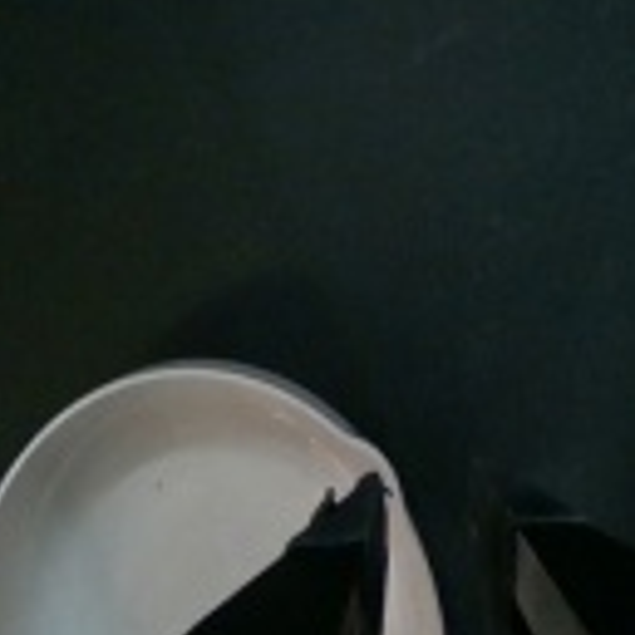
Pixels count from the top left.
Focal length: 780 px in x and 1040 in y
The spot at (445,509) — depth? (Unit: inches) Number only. 7.7
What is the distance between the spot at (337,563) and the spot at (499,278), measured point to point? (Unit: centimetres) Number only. 10.3
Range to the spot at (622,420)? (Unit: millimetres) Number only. 190
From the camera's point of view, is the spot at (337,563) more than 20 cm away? Nope
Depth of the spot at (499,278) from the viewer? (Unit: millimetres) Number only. 194
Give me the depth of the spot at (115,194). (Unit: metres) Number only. 0.209
